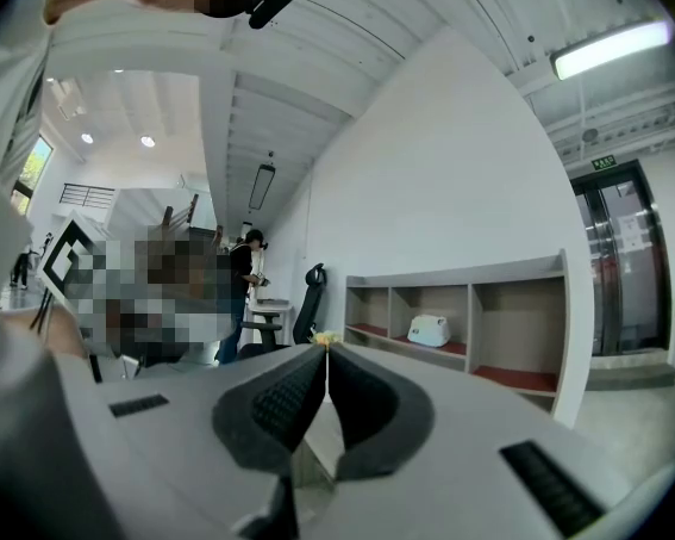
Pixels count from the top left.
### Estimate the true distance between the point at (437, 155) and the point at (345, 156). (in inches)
37.3 inches

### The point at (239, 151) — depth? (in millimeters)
1844 millimeters

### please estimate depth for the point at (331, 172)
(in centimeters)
160.4 centimeters

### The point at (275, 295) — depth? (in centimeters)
289.0 centimeters

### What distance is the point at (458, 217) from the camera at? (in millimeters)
604 millimeters

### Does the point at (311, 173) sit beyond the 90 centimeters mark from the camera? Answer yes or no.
yes

